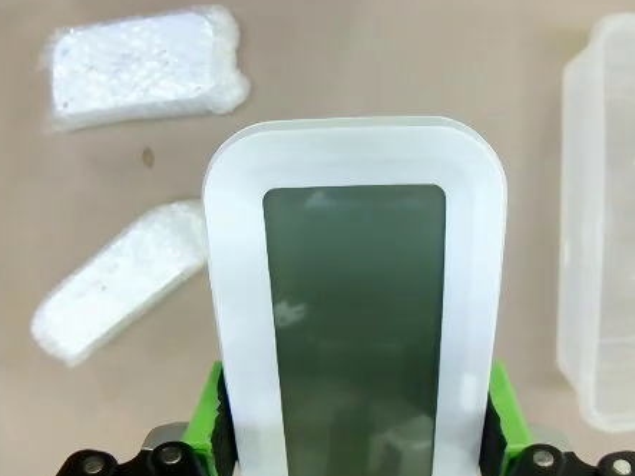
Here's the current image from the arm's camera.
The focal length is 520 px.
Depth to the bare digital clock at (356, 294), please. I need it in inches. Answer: 4.2 inches
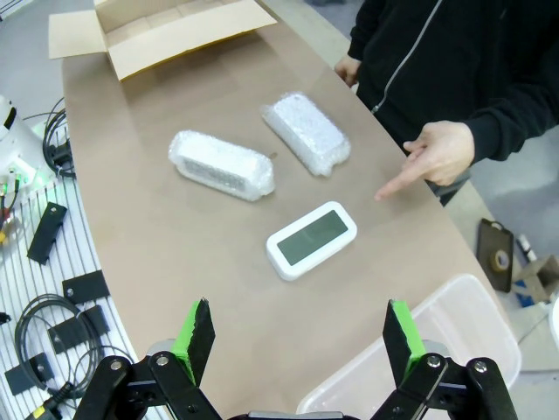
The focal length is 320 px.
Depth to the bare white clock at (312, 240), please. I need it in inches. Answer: 18.2 inches
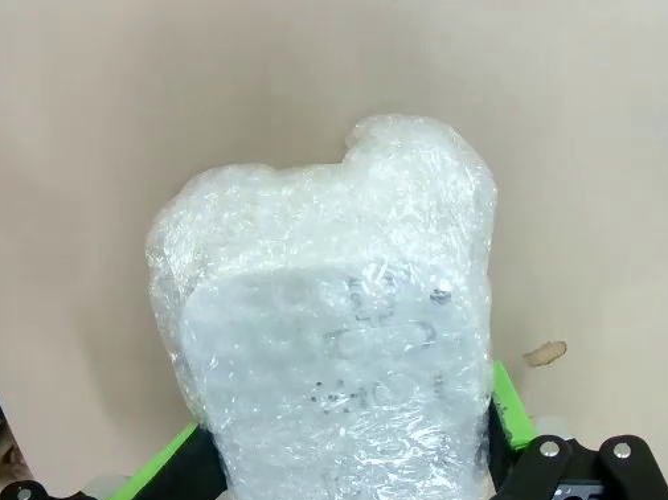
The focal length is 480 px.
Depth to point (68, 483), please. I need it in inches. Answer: 7.8 inches
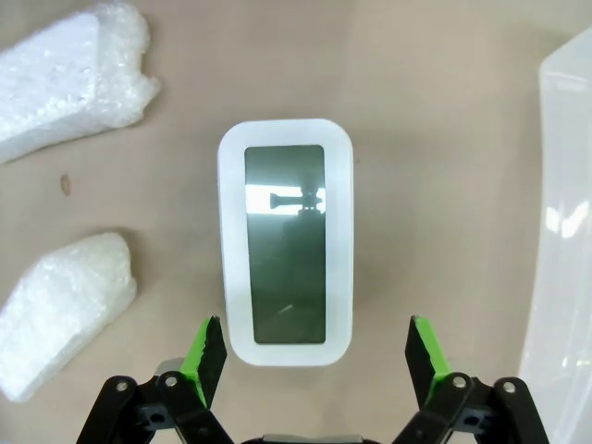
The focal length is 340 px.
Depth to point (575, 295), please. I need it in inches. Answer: 8.6 inches
